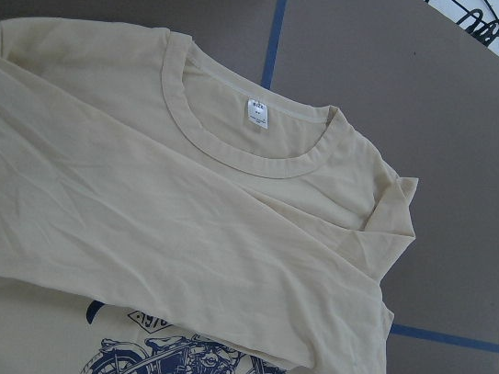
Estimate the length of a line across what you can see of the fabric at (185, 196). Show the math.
True size ≈ 21.6 cm
Edges: (146, 314), (228, 69)
Size in pixels = sqrt((228 - 146)^2 + (314 - 69)^2) = 258 px
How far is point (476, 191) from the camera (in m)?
0.547
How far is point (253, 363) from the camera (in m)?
0.355
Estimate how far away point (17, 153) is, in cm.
27.7
